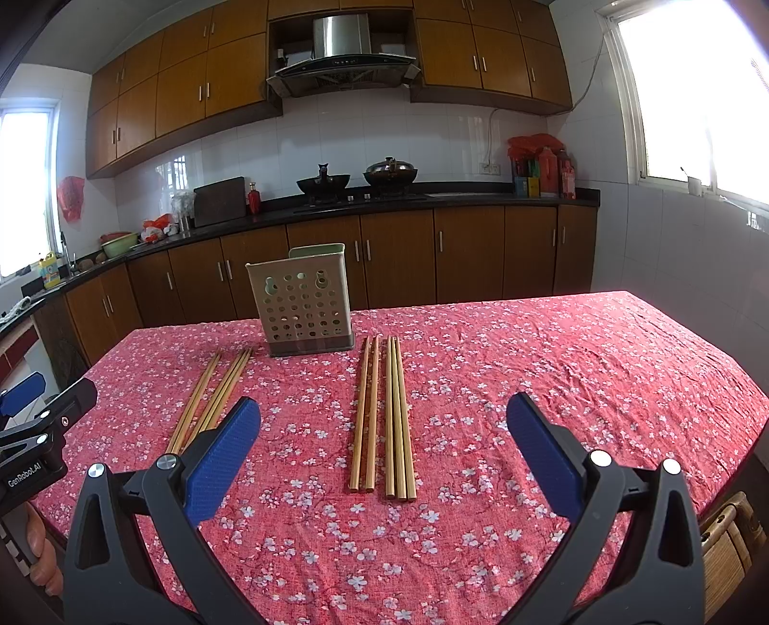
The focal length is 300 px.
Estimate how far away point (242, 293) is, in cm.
149.8
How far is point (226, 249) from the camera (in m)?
1.392
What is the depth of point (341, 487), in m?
0.214
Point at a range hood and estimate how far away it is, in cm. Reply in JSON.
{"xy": [342, 64], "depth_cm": 117.9}
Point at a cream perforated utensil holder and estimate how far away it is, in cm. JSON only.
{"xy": [300, 293], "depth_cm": 38.0}
